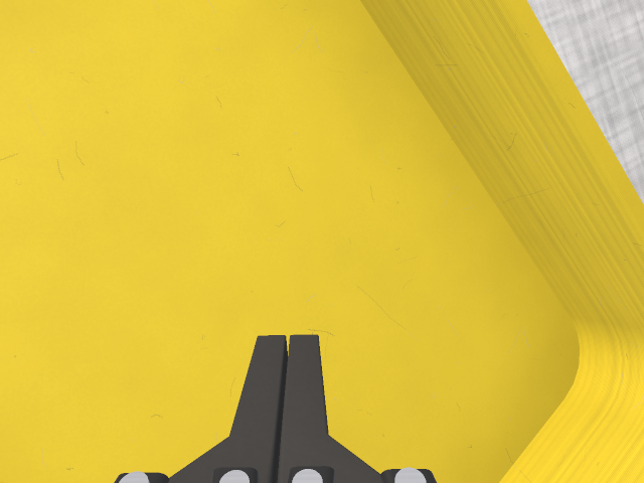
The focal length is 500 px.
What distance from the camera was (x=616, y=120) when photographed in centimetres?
21.7

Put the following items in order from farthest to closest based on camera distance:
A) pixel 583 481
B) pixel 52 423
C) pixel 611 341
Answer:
pixel 611 341 > pixel 583 481 > pixel 52 423

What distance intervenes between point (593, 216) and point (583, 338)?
70 millimetres

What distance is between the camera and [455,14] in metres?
0.142

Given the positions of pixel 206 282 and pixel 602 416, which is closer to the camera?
pixel 206 282

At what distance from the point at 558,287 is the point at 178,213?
146 millimetres

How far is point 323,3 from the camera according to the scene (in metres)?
0.163

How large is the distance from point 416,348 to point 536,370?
0.057m

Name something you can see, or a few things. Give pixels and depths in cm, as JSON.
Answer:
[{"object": "bin", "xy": [312, 218], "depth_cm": 16.2}]

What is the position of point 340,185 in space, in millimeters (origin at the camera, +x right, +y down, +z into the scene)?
(6, -19, 166)

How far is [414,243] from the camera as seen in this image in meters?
0.176

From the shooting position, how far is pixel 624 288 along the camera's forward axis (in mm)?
168

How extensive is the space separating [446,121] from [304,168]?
0.184ft

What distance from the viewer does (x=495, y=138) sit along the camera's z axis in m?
0.165

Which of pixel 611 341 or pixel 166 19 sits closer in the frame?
pixel 166 19

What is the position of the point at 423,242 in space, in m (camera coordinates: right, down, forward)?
(0.036, 0.000, 0.178)

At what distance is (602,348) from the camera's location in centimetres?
19.5

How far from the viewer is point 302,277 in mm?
161
